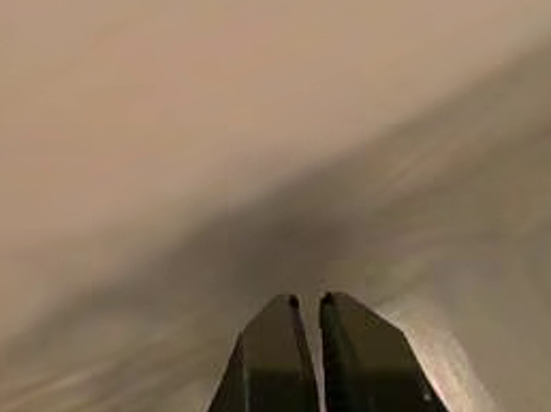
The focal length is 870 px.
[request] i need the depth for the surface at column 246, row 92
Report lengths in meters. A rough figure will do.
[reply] 0.33 meters.
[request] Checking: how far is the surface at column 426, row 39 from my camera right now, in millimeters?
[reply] 332 millimeters.
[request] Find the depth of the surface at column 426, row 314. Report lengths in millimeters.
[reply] 740 millimeters.
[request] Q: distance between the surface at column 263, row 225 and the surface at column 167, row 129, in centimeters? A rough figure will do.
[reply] 5 centimeters.
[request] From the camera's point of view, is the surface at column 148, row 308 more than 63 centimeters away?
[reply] No.
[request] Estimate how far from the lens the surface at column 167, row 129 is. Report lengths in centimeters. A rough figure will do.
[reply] 33 centimeters.
